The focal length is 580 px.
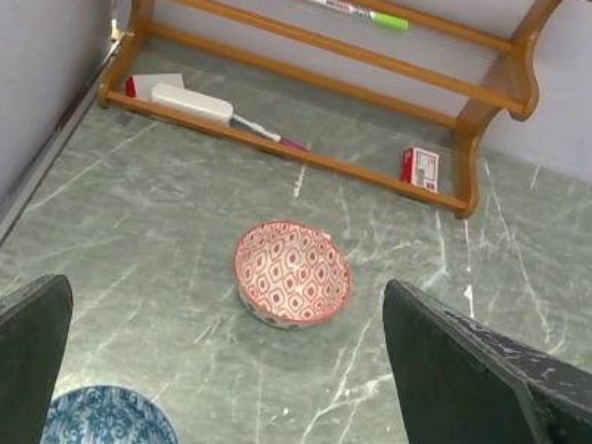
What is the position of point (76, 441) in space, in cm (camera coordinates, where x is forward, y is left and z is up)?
(44.0, 17.4, -17.4)

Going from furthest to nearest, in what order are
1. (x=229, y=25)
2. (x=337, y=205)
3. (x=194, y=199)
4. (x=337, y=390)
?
(x=229, y=25)
(x=337, y=205)
(x=194, y=199)
(x=337, y=390)

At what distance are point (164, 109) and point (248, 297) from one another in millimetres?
285

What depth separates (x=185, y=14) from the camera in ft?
2.630

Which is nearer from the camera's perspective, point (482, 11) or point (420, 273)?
point (420, 273)

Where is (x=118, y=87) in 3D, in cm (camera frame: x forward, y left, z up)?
(72.7, 23.0, 17.5)

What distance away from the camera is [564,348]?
2.259 feet

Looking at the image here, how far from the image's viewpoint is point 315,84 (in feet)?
2.793

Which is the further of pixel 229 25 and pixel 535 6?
pixel 229 25

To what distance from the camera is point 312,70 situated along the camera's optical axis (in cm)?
84.7

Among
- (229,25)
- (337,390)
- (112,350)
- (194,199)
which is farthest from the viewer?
(229,25)

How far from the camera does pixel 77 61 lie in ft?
2.254

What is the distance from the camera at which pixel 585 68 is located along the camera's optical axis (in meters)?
0.790

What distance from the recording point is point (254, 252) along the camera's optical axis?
596 millimetres

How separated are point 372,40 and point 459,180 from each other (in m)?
0.220

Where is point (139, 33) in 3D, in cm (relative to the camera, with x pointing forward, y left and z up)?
(76.9, 21.4, 25.9)

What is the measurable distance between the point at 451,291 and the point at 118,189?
1.307 feet

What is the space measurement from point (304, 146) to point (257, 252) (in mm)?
218

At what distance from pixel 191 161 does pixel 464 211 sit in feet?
1.144

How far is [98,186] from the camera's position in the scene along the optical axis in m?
0.627

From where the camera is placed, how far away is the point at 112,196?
624mm

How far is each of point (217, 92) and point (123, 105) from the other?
0.138 m

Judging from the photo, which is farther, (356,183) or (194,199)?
(356,183)
